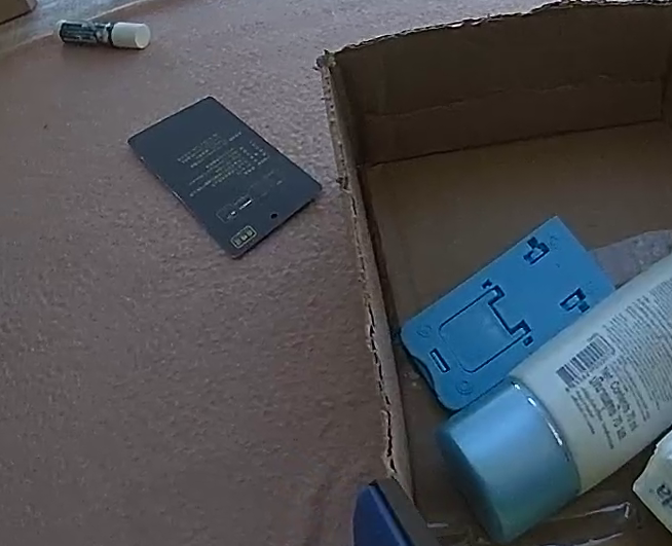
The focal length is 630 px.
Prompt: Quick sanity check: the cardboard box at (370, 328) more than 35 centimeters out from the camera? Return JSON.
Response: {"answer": false}

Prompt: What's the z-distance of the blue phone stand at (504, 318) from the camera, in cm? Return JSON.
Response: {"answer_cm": 21.8}

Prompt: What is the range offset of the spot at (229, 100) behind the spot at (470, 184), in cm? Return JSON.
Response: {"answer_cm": 5.5}

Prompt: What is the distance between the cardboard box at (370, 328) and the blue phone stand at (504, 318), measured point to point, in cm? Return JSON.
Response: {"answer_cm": 7.1}

